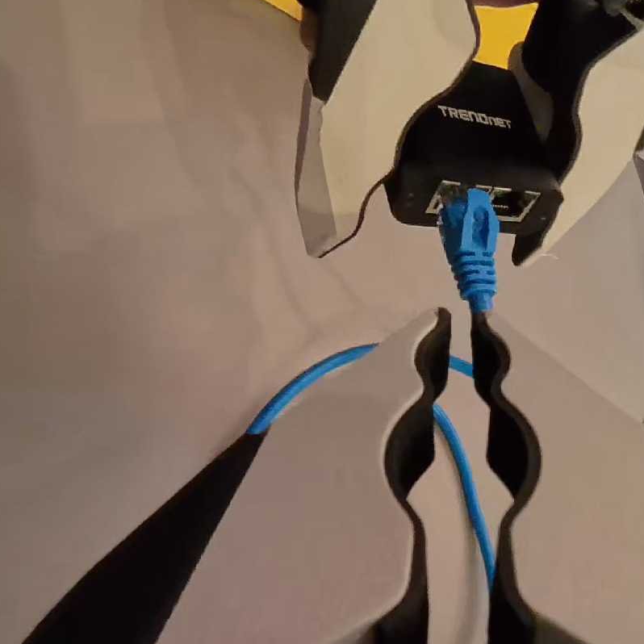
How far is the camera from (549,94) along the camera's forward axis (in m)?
0.194

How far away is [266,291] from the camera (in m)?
0.321

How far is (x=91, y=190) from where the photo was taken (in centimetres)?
29.7

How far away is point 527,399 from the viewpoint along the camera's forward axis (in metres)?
0.099
